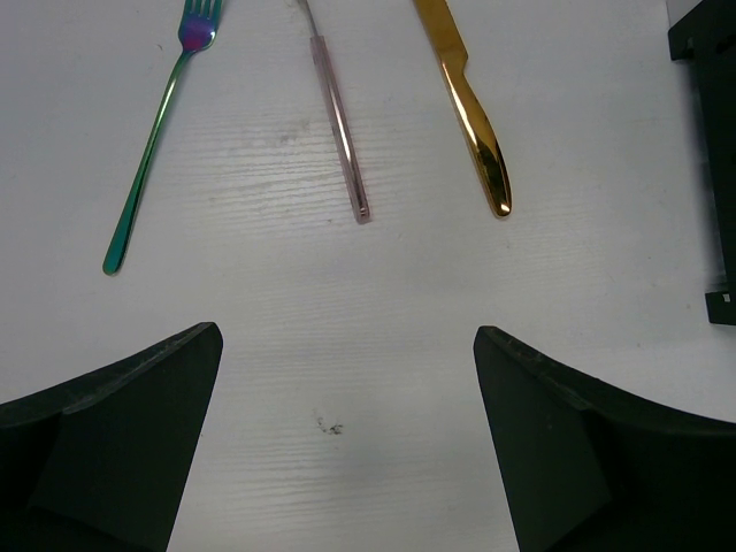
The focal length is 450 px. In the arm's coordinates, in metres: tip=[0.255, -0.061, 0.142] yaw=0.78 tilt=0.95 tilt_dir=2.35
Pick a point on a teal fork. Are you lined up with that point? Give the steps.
Teal fork: at (200, 20)
Spot straight below the gripper: (353, 324)
Error right in the image ≈ -0.099 m
Error up in the image ≈ 0.191 m
Image right, in the arm's axes = (cos(yaw), sin(yaw)) = (cos(0.78), sin(0.78)) = (0.711, 0.703)
Image up, in the arm's axes = (-sin(yaw), cos(yaw)) = (-0.703, 0.711)
Move = error right × image right + error up × image up = -0.099 × (0.711, 0.703) + 0.191 × (-0.703, 0.711) = (-0.205, 0.066) m
New position = tip + move = (0.255, -0.061) + (-0.205, 0.066) = (0.050, 0.005) m
Length of the move = √((-0.205)² + 0.066²) = 0.215 m
Lined up (within 0.02 m)? 0.215 ≥ 0.02, so no
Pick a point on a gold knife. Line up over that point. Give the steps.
Gold knife: at (478, 127)
Spot straight below the gripper: (353, 324)
Error right in the image ≈ 0.076 m
Error up in the image ≈ 0.123 m
Image right, in the arm's axes = (cos(yaw), sin(yaw)) = (cos(0.78), sin(0.78)) = (0.711, 0.703)
Image up, in the arm's axes = (-sin(yaw), cos(yaw)) = (-0.703, 0.711)
Move = error right × image right + error up × image up = 0.076 × (0.711, 0.703) + 0.123 × (-0.703, 0.711) = (-0.032, 0.141) m
New position = tip + move = (0.255, -0.061) + (-0.032, 0.141) = (0.223, 0.080) m
Length of the move = √((-0.032)² + 0.141²) = 0.145 m
Lined up already (within 0.02 m)? 0.145 ≥ 0.02, so no
